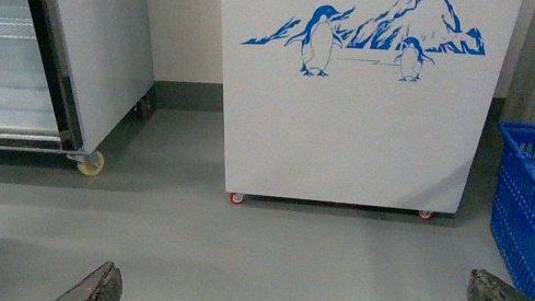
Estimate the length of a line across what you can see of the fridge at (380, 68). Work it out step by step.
True span ≈ 51.5 cm
Edges: (223, 68), (500, 68)
Span in pixels = 500 - 223 = 277 px
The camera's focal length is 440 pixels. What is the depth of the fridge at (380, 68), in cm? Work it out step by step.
Distance from the camera = focal length * true span / span in pixels = 440 * 51.5 / 277 = 81.8 cm
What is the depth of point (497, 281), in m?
0.092
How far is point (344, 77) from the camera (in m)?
0.839
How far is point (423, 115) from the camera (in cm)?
85.4
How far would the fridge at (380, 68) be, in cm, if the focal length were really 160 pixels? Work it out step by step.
Distance from the camera = focal length * true span / span in pixels = 160 * 51.5 / 277 = 29.7 cm
